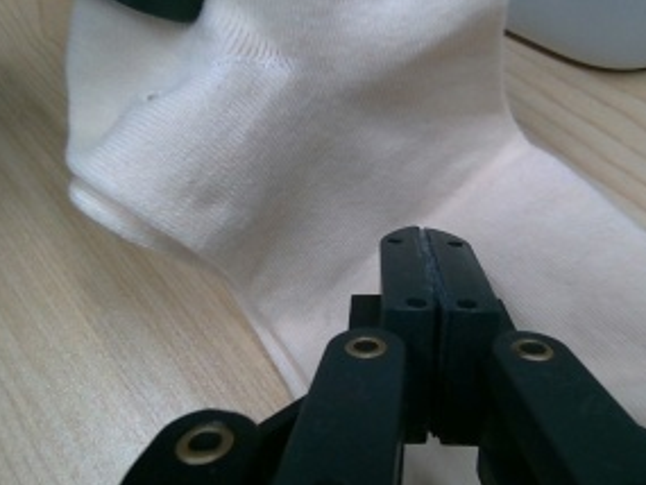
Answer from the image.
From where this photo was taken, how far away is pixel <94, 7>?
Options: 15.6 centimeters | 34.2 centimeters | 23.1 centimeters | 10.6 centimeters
10.6 centimeters
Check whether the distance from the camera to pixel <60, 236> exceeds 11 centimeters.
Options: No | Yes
Yes
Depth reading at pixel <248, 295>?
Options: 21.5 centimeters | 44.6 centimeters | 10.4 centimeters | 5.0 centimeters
10.4 centimeters
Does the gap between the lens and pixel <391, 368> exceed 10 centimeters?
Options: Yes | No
No
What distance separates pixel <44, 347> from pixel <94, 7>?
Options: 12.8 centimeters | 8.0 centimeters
8.0 centimeters
